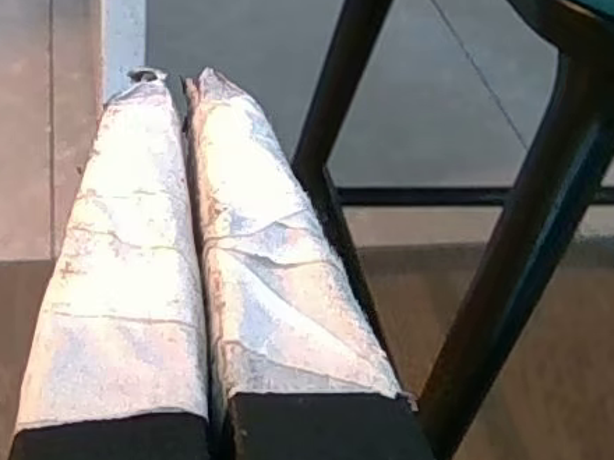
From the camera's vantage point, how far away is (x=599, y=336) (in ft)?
3.400

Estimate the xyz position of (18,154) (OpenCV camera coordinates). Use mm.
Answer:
(-365, -94, 1107)

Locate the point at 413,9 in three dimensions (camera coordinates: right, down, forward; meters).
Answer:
(0.158, -0.343, 1.450)

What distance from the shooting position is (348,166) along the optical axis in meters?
1.167

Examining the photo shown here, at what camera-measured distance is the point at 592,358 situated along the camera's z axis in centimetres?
101.3

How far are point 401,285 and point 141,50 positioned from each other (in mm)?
396

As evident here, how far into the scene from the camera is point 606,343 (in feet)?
3.375

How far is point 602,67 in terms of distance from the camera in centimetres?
44.1

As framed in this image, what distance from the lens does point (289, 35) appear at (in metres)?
1.356

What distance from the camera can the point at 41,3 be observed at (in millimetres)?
1360

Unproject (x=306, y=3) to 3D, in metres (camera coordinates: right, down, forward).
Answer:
(-0.004, -0.353, 1.425)

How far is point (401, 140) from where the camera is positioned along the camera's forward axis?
1215 mm

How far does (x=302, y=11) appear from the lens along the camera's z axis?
1.404m

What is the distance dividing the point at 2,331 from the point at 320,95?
1.318ft
